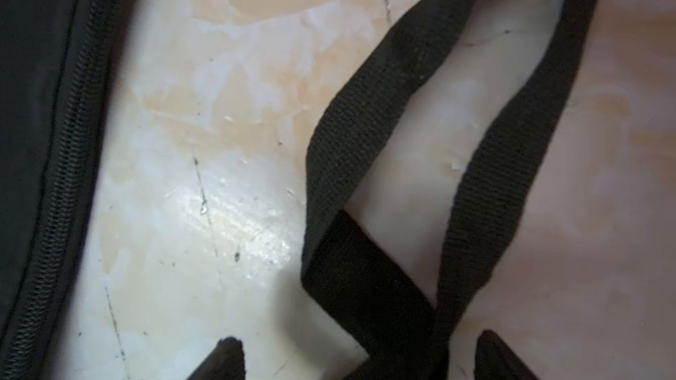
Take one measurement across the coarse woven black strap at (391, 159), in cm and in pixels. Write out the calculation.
Actual size ≈ 6.4 cm
Opposite edges: (315, 131), (522, 208)
Size in the image = √((522 − 315)² + (208 − 131)²) = 221 px
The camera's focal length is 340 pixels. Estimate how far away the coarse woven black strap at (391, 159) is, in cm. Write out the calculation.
Depth = focal length × actual size / size in the image = 340 × 6.4 / 221 = 9.8 cm
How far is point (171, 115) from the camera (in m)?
0.112
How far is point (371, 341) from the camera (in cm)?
10.5
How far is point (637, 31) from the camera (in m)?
0.095
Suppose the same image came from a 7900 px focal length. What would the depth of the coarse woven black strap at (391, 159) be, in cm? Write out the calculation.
Depth = focal length × actual size / size in the image = 7900 × 6.4 / 221 = 228.8 cm
